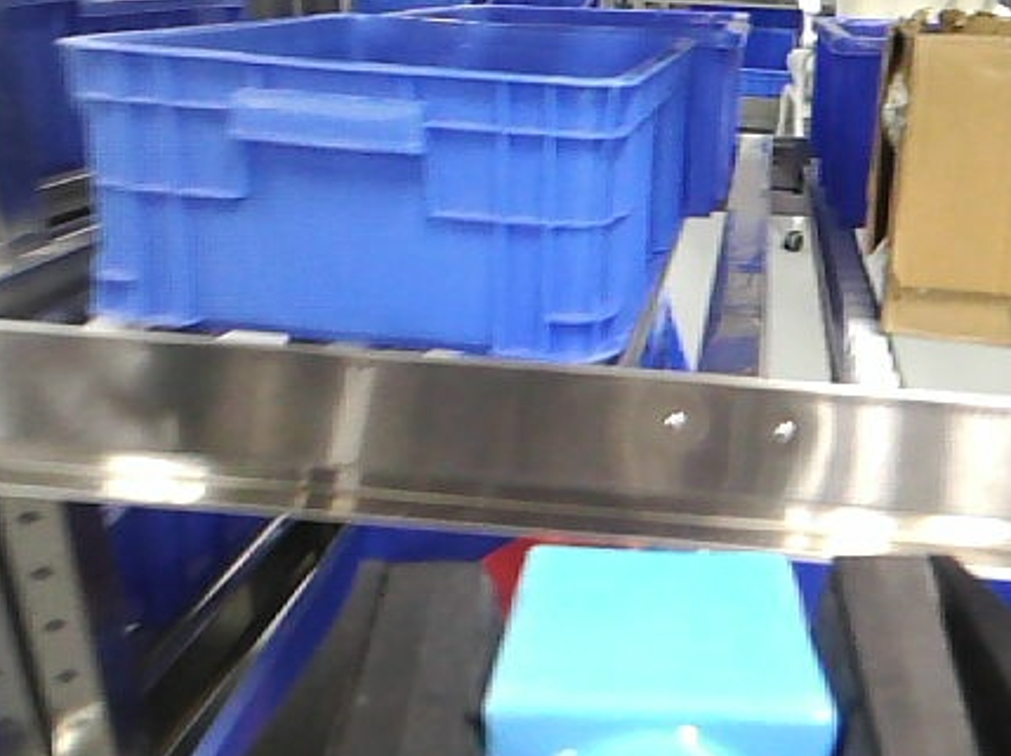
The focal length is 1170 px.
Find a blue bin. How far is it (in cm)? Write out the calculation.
Location: (387, 154)
Endpoints: (92, 164), (652, 199)
Apparent span = √((652 − 92)² + (199 − 164)²) = 561 px
Actual span ≈ 31.2 cm
Distance from the camera = focal length × actual span ÷ apparent span = 1170 × 31.2 ÷ 561 = 65.1 cm
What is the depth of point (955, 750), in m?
0.086
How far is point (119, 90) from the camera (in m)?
0.644
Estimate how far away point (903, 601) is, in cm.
10.2
